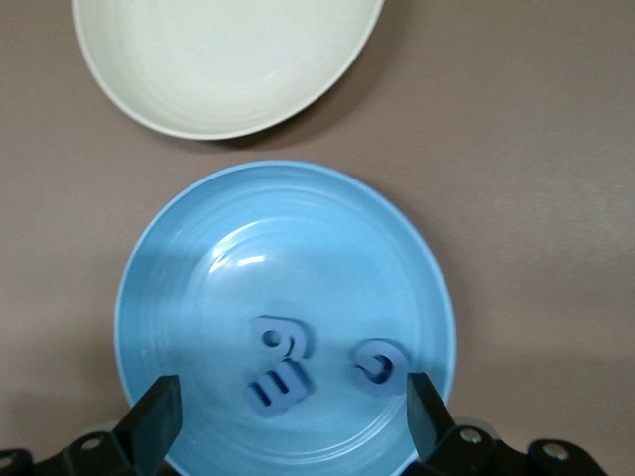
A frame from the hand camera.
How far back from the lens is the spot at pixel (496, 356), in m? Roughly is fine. It's 0.22 m away.
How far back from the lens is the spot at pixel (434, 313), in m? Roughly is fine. It's 0.20 m away.
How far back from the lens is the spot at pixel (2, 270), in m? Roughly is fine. It's 0.29 m away.
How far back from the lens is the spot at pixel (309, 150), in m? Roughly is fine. It's 0.24 m away.
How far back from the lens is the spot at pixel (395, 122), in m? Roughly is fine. It's 0.23 m away.
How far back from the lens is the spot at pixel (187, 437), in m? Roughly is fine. It's 0.24 m away.
